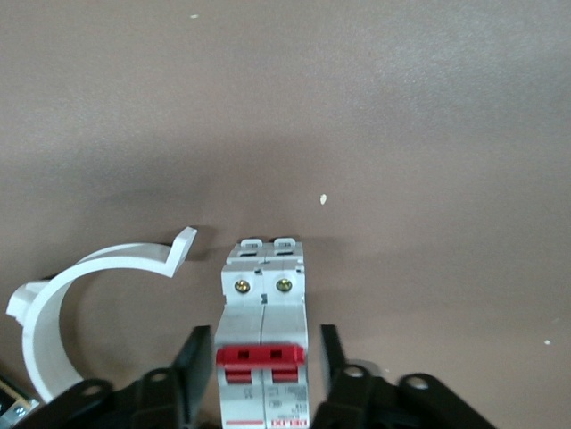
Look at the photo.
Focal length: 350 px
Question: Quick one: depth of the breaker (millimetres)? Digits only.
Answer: 128

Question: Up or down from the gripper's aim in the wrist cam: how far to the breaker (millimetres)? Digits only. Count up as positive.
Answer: +18

